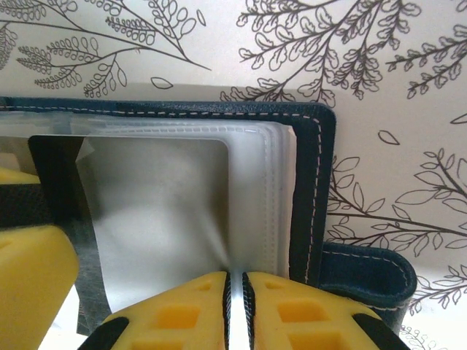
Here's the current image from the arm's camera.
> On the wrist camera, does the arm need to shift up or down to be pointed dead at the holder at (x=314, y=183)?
up
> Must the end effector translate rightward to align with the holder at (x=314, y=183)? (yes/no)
yes
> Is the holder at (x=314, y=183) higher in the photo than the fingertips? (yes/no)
yes
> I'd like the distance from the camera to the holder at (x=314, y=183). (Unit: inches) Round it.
3 inches
